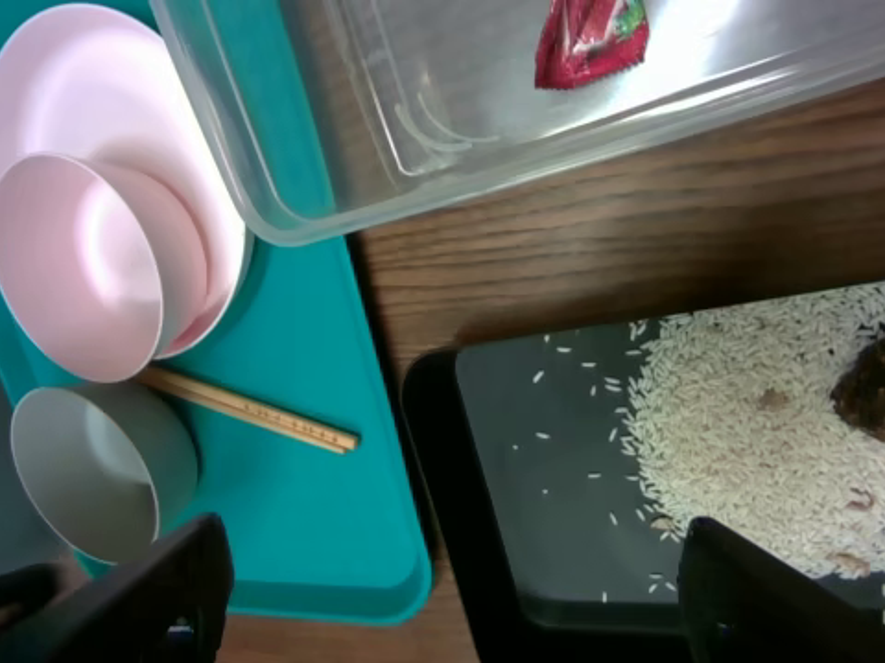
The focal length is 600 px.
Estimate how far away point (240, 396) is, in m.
0.35
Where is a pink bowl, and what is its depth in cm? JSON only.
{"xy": [78, 267], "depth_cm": 35.9}
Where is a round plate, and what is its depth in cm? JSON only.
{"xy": [70, 74], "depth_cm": 31.7}
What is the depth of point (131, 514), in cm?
39.4
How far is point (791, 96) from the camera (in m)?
0.21
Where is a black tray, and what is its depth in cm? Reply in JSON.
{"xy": [550, 459], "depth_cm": 29.2}
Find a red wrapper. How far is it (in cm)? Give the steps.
Location: (592, 43)
Opposite edges: (539, 45), (644, 45)
Apparent size = 644 - 539 = 105 px
Actual size: about 3.9 cm
Depth = focal length * actual size / apparent size = 600 * 3.9 / 105 = 22.3 cm
